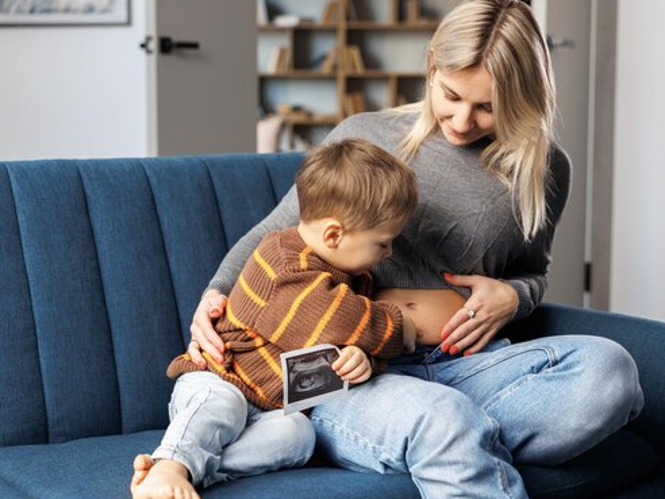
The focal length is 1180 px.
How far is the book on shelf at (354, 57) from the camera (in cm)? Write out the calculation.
Edges: (353, 44), (356, 73)
Physical size ≈ 20.7 cm
Size in pixels = √((356 - 353)² + (73 - 44)²) = 29 px
Distance = focal length × physical size / size in pixels = 1180 × 20.7 / 29 = 842.3 cm
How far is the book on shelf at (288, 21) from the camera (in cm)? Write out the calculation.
Edges: (272, 21), (301, 21)
Physical size ≈ 20.6 cm
Size in pixels = 301 - 272 = 29 px
Distance = focal length × physical size / size in pixels = 1180 × 20.6 / 29 = 838.2 cm
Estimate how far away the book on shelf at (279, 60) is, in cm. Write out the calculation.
Edges: (279, 45), (279, 73)
Physical size ≈ 19.8 cm
Size in pixels = 73 - 45 = 28 px
Distance = focal length × physical size / size in pixels = 1180 × 19.8 / 28 = 834.4 cm
